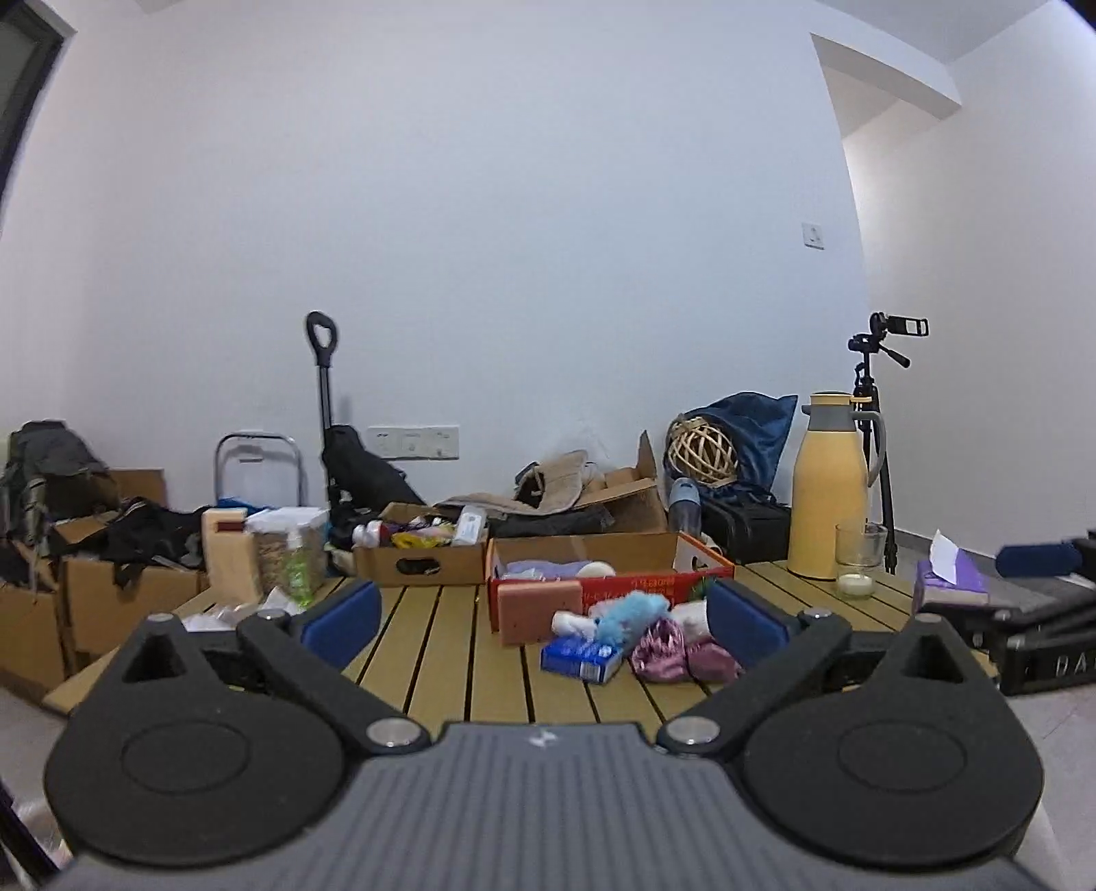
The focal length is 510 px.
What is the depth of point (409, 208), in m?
1.301
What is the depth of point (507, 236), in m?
1.336
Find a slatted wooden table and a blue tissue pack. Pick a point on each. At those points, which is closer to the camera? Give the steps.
Slatted wooden table: at (446, 658), depth ≈ 54.0 cm
Blue tissue pack: at (579, 658), depth ≈ 48.5 cm
Comparison: 48.5 < 54.0
Closer to the camera: blue tissue pack
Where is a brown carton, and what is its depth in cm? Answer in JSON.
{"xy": [425, 559], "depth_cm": 78.0}
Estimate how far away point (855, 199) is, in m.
2.422
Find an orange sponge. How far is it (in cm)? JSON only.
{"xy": [538, 609], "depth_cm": 57.4}
